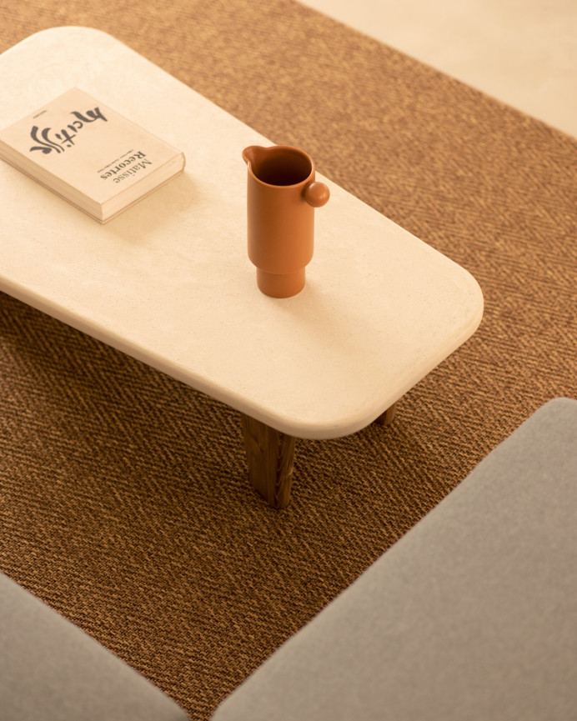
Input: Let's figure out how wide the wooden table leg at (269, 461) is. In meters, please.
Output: 0.07 m
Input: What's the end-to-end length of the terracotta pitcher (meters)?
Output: 0.20 m
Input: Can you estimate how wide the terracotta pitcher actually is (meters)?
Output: 0.08 m
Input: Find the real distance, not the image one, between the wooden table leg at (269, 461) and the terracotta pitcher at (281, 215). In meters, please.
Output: 0.40 m
